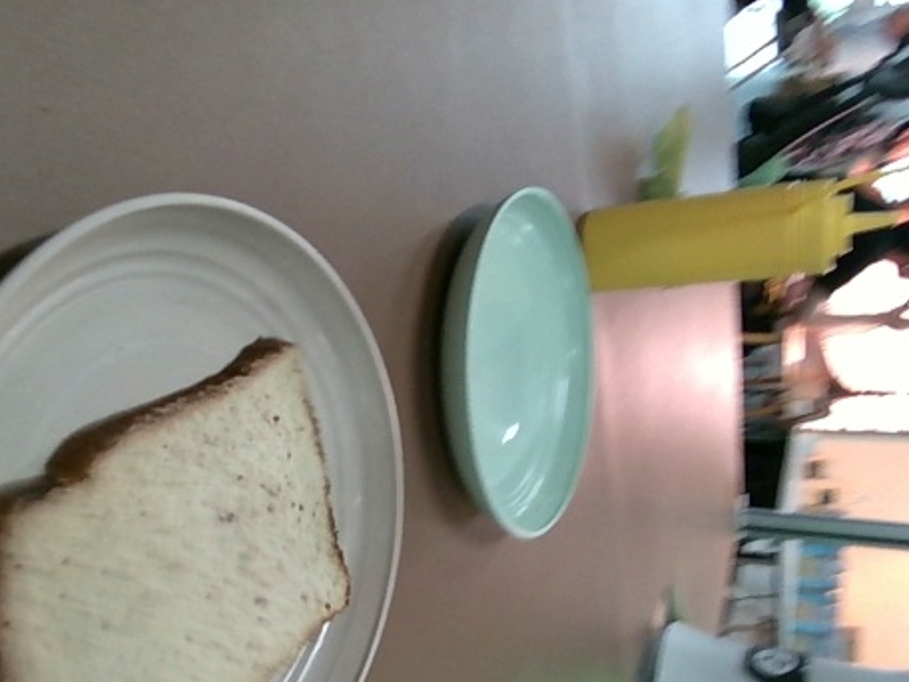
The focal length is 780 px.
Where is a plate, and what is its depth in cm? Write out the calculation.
Pixel: (517, 310)
Edge pixels: (511, 196), (524, 537)
Size in the image = sqrt((524 - 511)^2 + (537 - 196)^2) = 341 px
True size: about 19.6 cm
Distance from the camera = focal length * true size / size in the image = 780 * 19.6 / 341 = 44.8 cm
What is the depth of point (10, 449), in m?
0.196
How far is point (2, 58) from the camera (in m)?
0.199
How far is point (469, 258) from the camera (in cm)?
40.1
